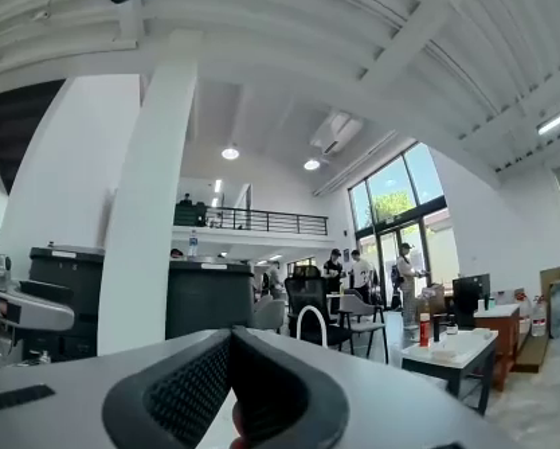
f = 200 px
how far is it pixel (310, 223) to pixel (394, 143)
Answer in meters. Tell me briefly.
Answer: Close to 3.82 m.
What's farther from the viewpoint: pixel (369, 175) or pixel (312, 191)? Tell me briefly.
Answer: Pixel (312, 191), I'd say.
Could you estimate how far pixel (367, 196) is from the camera? Answer in meters. Tell me briefly.
Answer: 6.69 m or so.
What's the distance between pixel (312, 191) and pixel (369, 175)? Answer in meters. Tell me briefly.
Answer: It comes to 2.20 m.
Tell me the distance from the viewpoint to pixel (394, 143). Answer in meters. Tell me briefly.
Answer: That's 5.40 m.
how far is pixel (367, 196) from pixel (97, 109) in real life
Answer in meters. Tell me briefly.
Answer: I'd say 7.06 m.
pixel (97, 109) further than 2.3 m from cam
(Y/N)
Answer: N
